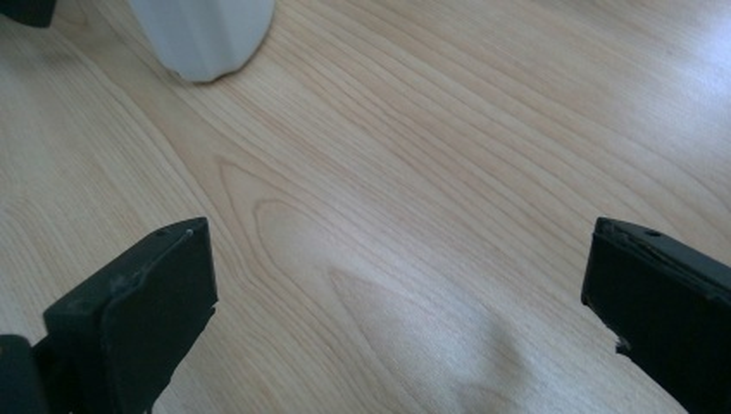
Quick one: depth of the surface at <261, 183>?
=> Around 157 mm.
Tell me the distance from the viewpoint to the surface at <585, 195>.
=> The surface at <585, 195> sits about 151 mm away.
Find which of the surface at <445, 88> and the surface at <340, 211> lies farther from the camera.
=> The surface at <445, 88> lies farther out.
Does the surface at <221, 352> or the surface at <592, 92> sit farther from the camera?
=> The surface at <592, 92> is deeper.
How much distance separates the camera from the surface at <266, 285>?
=> Its depth is about 135 mm.
Distance of the surface at <445, 88> relative to the surface at <266, 285>?
=> 123 mm or so.
